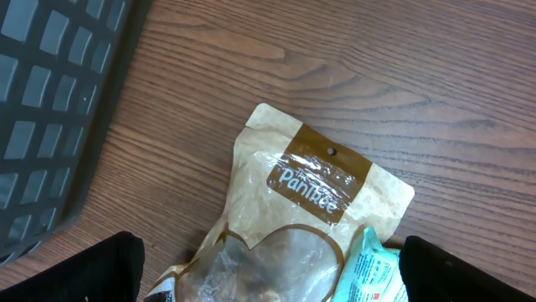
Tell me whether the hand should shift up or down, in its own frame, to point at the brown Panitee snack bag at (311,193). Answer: Move the gripper down.
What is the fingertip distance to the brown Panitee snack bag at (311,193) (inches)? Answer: 5.3in in a straight line.
